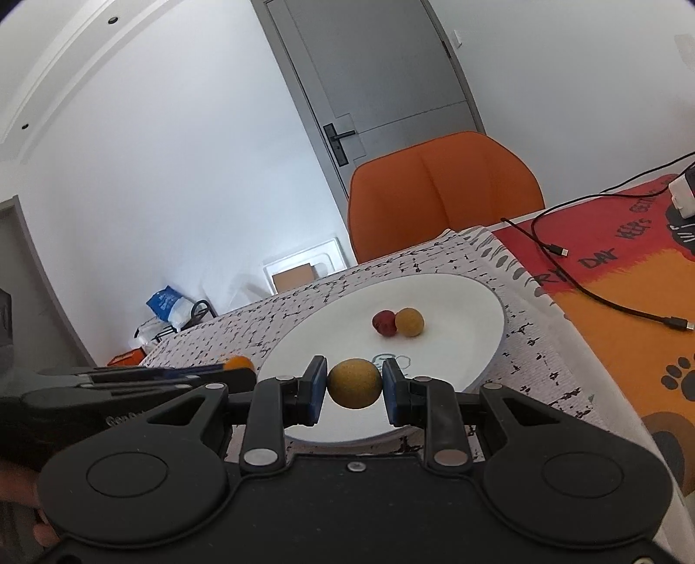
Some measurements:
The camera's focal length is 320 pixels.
Give the depth of the spot at (144, 223) relative to the camera. Measure in metres. Format: JSON
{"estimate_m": 1.77}
Depth estimate for the spot at (389, 207), please. Measure in metres. Format: JSON
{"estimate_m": 0.74}
Which one is farther, camera-wise: the spot at (346, 459) or the spot at (161, 123)? Format: JSON
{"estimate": "spot at (161, 123)"}
depth of the spot at (210, 42)
Measure in metres. Format: JSON
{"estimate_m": 1.33}
How far is the spot at (163, 386) from me, looking through this camera? Measure in metres. Format: JSON
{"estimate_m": 0.13}
What's the depth to the spot at (137, 349)? Measure in metres. Format: JSON
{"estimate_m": 2.02}
